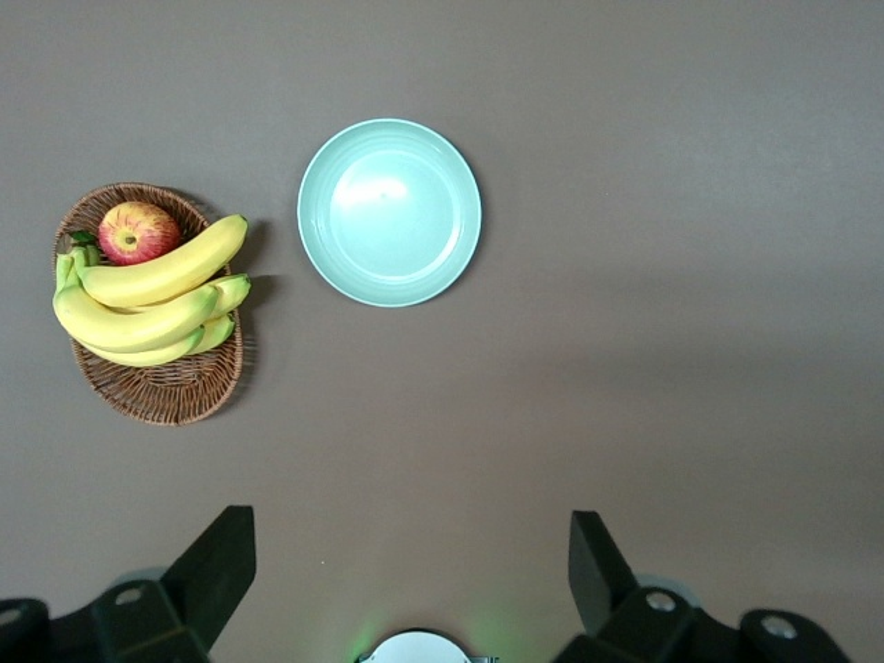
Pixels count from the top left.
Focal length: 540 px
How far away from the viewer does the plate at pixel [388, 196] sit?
0.588 meters
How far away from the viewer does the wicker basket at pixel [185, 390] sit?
0.645 meters
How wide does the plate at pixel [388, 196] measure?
0.197 meters
